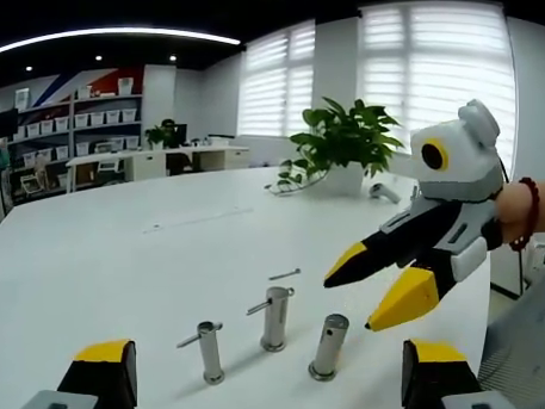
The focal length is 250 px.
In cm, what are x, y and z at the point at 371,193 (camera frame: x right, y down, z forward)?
(38.6, -4.8, 93.5)

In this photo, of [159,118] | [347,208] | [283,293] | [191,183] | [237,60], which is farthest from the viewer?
[159,118]

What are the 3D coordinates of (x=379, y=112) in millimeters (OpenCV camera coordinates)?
(378, -334, 799)

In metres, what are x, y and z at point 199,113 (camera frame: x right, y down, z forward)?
(-1.658, -2.141, 5.439)

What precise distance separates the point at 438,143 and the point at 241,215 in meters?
0.50

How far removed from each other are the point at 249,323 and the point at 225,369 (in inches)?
2.65

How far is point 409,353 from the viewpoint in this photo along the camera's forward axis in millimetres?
81

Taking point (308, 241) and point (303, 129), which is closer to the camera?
point (308, 241)

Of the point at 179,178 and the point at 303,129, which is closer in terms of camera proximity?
the point at 179,178

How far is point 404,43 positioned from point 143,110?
4.79 meters

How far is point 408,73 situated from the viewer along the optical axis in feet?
6.83

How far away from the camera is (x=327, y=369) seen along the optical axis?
7.02 inches

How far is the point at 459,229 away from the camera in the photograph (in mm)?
136

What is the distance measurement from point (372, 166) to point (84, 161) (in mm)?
3067

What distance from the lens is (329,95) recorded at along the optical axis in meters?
2.85

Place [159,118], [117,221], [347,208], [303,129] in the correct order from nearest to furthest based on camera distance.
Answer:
1. [117,221]
2. [347,208]
3. [303,129]
4. [159,118]

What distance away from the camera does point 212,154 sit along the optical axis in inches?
140.03

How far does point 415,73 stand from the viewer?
2.02 meters

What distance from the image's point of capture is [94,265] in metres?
0.32

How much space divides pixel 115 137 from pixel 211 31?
275.0cm

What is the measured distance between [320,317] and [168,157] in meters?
3.96

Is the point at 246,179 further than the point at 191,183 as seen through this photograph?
Yes

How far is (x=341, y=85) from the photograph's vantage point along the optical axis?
106.22 inches
